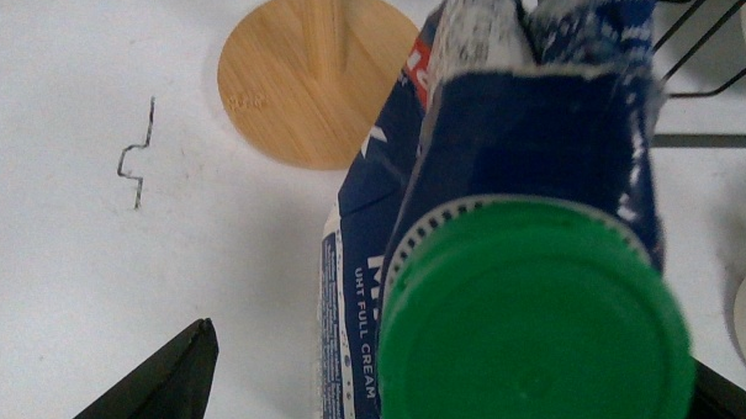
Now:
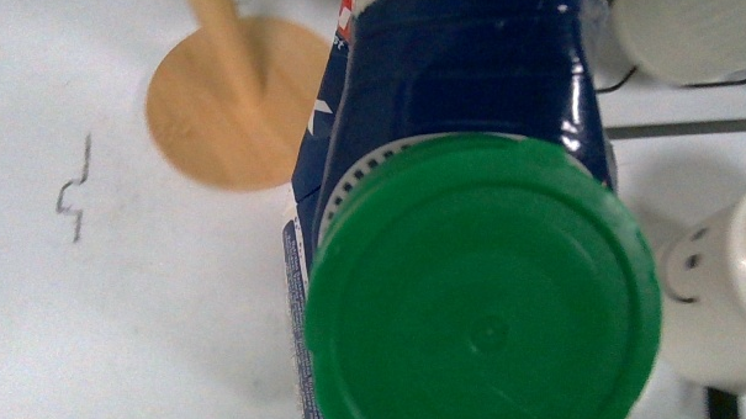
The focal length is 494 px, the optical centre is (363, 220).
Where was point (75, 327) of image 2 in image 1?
[132, 299]
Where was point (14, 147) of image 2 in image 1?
[75, 104]
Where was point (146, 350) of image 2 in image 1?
hidden
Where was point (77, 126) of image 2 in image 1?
[142, 87]
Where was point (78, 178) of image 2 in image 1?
[140, 141]
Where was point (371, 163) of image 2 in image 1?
moved
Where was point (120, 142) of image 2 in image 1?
[187, 108]
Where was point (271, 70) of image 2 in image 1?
[353, 45]
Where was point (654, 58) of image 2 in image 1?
out of view
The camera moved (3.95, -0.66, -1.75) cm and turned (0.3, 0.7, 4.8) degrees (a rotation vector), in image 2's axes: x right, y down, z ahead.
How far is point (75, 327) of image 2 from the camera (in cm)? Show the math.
Same point in image 1: (132, 299)
Lens distortion: small
Corrected for the turn = (132, 299) rotated by (-0.3, -0.7, -4.8) degrees = (132, 322)
Disparity in x = 132 − 75 = 57 px
Pixels from centre = 132 − 363 = -231 px
Depth = (focal length × move right − pixels from centre × move ahead) / disparity = (494 × 3.95 − (-231) × (-1.75)) / 57 = (1951.3 − 404.25) / 57 = 1547.05 / 57 = 27.1 cm
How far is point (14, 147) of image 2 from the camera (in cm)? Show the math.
Same point in image 1: (75, 104)
Lens distortion: small
Corrected for the turn = (75, 104) rotated by (-0.3, -0.7, -4.8) degrees = (59, 131)
Disparity in x = 59 − 14 = 45 px
Pixels from centre = 59 − 363 = -304 px
Depth = (focal length × move right − pixels from centre × move ahead) / disparity = (494 × 3.95 − (-304) × (-1.75)) / 45 = (1951.3 − 532) / 45 = 1419.3 / 45 = 31.5 cm
